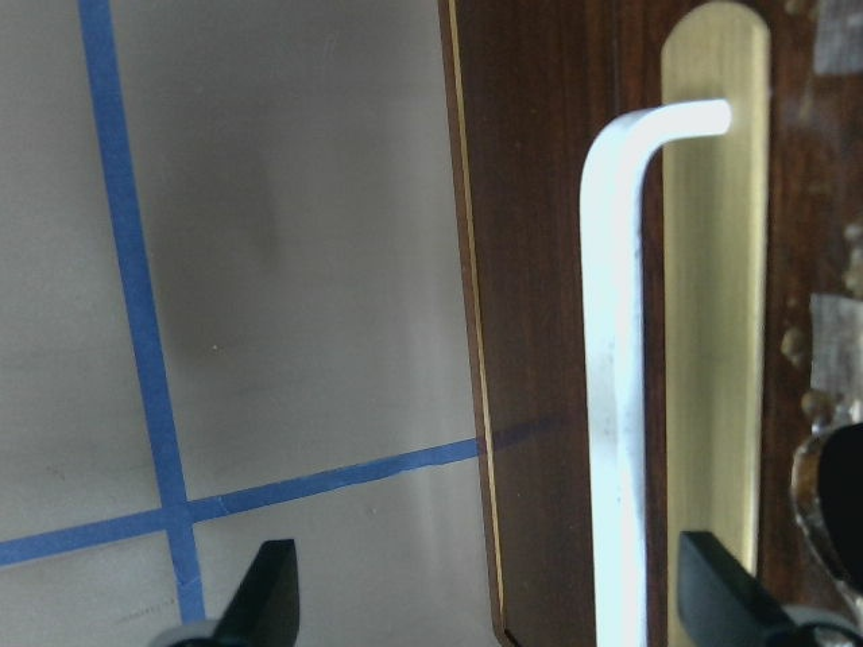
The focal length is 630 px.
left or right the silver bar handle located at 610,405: right
